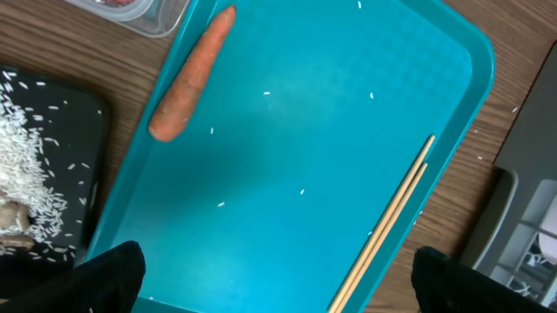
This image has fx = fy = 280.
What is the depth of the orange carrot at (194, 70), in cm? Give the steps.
Physical size: about 2.1 cm
Edge pixels: (184, 65), (207, 78)
Size in the image = sqrt((207 - 184)^2 + (78 - 65)^2) = 26 px
Distance from the camera = focal length * physical size / size in the image = 280 * 2.1 / 26 = 22.6 cm
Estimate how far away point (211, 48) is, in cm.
23.8
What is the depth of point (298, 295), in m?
0.328
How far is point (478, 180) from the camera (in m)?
0.344
